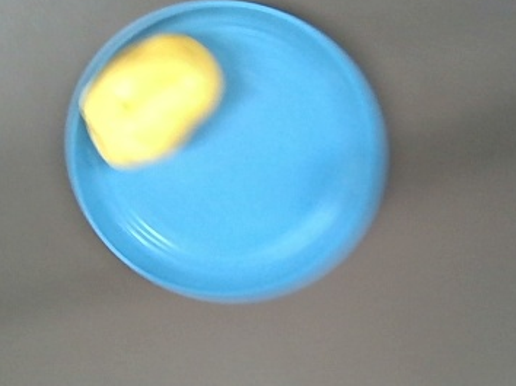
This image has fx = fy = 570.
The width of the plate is 205 mm.
